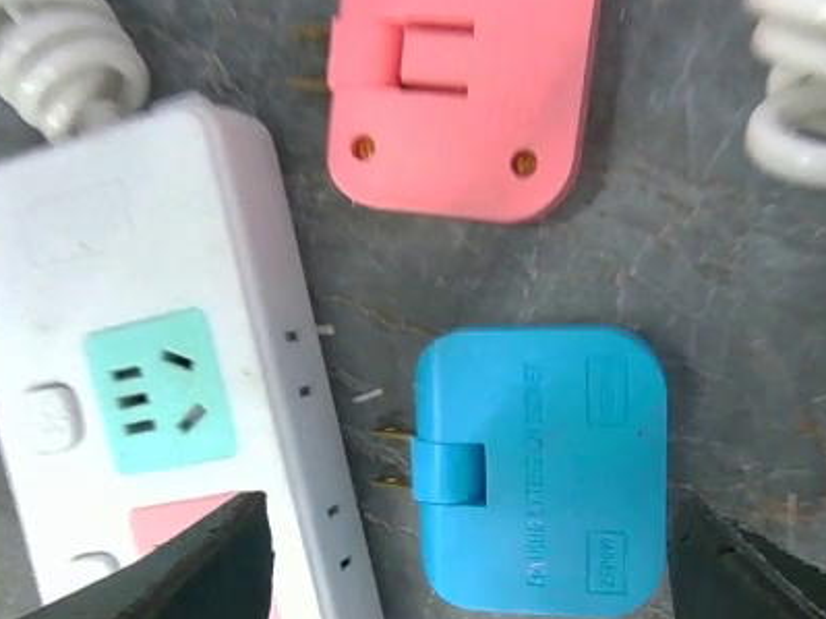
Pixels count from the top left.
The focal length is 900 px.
**Question:** The blue plug doesn't move. Which direction in the frame, up or down, does the white power strip have to travel to reach it?
**Answer:** down

**Question:** Is the blue plug less than 10 centimeters wide from edge to edge?
**Answer:** yes

**Question:** Is the blue plug found to the left or right of the white power strip in this wrist-cam image?
**Answer:** right

